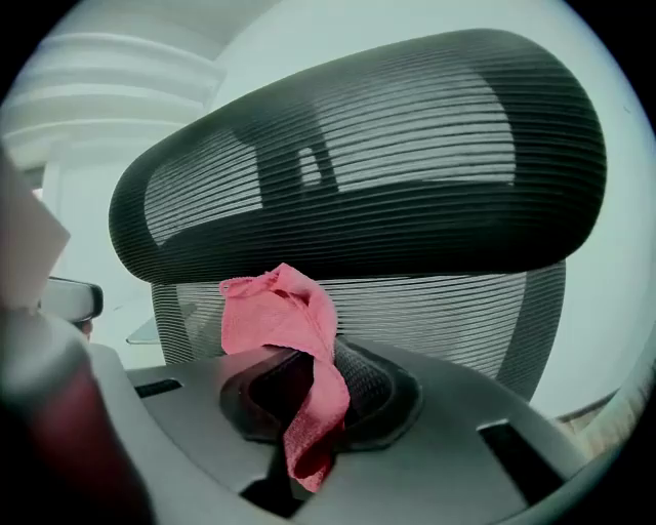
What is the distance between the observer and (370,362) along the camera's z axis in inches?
2.68

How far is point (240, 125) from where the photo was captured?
0.287ft

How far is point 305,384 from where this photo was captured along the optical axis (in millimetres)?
92

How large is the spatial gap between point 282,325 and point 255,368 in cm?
4.2

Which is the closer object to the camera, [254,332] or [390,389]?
[390,389]

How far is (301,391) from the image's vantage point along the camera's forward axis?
0.088 meters

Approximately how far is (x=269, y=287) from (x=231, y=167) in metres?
0.097

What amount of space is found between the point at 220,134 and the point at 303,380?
198 millimetres

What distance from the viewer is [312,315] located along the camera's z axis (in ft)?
0.344

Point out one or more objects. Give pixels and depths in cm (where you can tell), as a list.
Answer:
- ribbed backrest (452, 313)
- pink cloth (284, 319): 10.5 cm

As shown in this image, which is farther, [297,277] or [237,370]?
[297,277]

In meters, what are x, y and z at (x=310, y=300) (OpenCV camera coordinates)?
(-0.013, 0.029, 0.107)

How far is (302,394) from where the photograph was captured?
0.088 metres

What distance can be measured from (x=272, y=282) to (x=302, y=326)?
4.0cm

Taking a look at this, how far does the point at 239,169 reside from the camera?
0.314 ft

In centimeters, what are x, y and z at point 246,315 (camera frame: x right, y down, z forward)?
(-6.5, 4.4, 11.1)

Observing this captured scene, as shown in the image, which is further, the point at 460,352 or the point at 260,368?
the point at 460,352

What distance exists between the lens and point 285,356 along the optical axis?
8.0 cm
